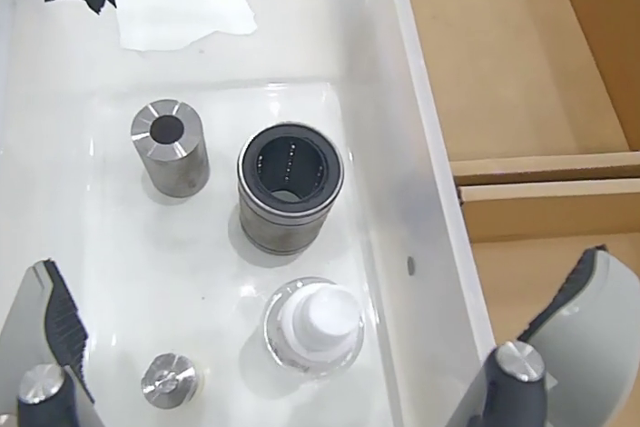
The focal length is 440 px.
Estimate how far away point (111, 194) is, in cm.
27.1
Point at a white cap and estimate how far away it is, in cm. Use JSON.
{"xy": [320, 319], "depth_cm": 12.8}
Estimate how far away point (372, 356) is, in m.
0.26
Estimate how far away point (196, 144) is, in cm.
23.3
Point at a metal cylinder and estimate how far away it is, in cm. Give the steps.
Pixel: (167, 139)
Edge pixels: (143, 162), (203, 133)
Apparent size = sqrt((203 - 143)^2 + (162 - 133)^2) = 67 px
Actual size: about 3.5 cm
Distance = focal length * actual size / apparent size = 440 * 3.5 / 67 = 23.0 cm
